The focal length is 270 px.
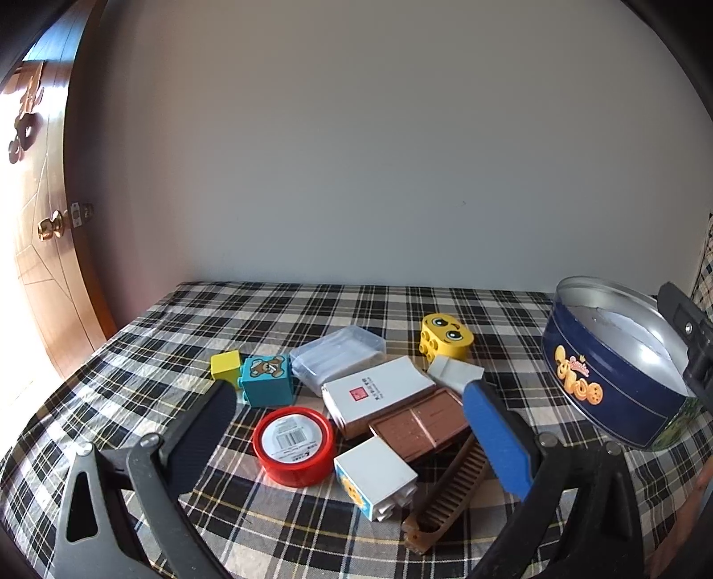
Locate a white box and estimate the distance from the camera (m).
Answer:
[379, 393], 0.190 m

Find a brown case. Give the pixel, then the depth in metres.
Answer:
[421, 427], 0.170 metres

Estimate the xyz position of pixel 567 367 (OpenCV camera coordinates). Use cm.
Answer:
(20.5, 5.9, 19.0)

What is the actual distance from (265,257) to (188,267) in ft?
0.600

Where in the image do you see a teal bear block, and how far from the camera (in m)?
(267,378), 0.202 m

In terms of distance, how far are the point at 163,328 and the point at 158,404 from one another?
6.47 inches

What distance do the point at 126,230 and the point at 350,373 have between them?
2.024 feet

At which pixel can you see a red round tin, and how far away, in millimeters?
[294, 446], 154 millimeters

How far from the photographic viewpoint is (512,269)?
385mm

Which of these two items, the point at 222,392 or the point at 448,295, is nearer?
the point at 222,392

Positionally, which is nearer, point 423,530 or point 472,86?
point 423,530

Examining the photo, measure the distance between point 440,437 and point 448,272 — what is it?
299 millimetres

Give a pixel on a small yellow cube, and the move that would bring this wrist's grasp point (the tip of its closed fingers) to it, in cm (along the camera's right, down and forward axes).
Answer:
(226,364), offset (-11.1, 2.0, 9.6)

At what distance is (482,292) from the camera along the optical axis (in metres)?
0.391

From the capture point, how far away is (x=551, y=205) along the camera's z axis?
32.5cm

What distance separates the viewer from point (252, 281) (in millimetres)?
468

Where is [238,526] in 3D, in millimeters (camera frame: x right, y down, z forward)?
(-68, 137, 116)

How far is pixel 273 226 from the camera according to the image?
1.374ft

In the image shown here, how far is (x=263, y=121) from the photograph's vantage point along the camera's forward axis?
13.46 inches

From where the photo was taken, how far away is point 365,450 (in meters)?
0.142

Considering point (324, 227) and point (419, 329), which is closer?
point (419, 329)

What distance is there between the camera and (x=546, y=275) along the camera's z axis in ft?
1.236

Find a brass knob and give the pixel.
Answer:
(51,226)
